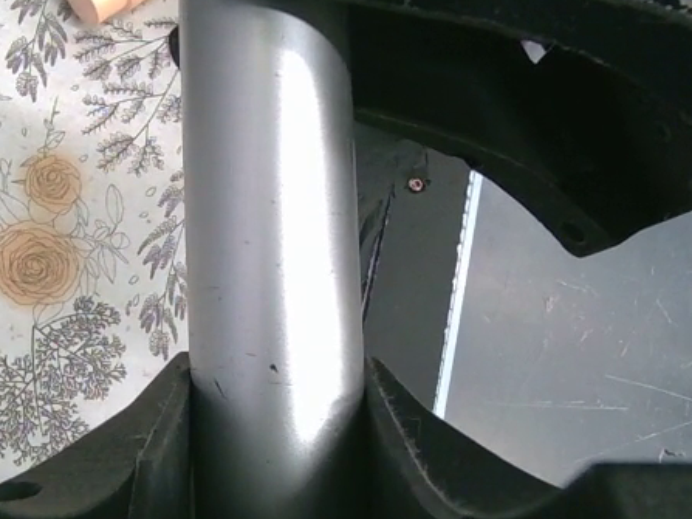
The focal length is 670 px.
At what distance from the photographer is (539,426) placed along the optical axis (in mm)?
442

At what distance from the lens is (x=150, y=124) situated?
0.347m

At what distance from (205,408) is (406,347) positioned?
292 millimetres

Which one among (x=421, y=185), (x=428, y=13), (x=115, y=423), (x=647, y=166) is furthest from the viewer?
(x=421, y=185)

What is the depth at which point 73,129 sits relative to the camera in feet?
1.064

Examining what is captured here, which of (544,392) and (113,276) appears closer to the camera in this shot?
(113,276)

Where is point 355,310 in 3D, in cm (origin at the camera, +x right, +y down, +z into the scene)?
(0.1, 0.9, 12.2)

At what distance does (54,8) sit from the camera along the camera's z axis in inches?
13.11

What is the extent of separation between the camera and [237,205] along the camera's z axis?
114 millimetres

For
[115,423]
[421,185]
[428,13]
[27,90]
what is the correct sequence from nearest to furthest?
[115,423] → [428,13] → [27,90] → [421,185]

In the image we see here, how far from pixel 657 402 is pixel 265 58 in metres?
0.481

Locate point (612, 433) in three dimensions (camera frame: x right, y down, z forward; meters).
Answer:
(0.186, 0.122, 0.476)

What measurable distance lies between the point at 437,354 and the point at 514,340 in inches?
2.61

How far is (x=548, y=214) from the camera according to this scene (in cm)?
17.2

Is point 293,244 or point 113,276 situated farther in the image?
point 113,276

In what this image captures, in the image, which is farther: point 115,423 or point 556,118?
point 556,118

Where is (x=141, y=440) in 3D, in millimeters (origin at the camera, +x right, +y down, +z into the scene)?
(-28, 25, 90)

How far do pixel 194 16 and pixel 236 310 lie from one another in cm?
5.6

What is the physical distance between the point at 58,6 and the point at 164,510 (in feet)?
1.052

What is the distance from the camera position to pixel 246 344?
111 mm

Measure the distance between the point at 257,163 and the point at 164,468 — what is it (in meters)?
0.054

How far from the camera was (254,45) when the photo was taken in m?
0.119

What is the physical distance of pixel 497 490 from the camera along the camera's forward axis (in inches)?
2.91
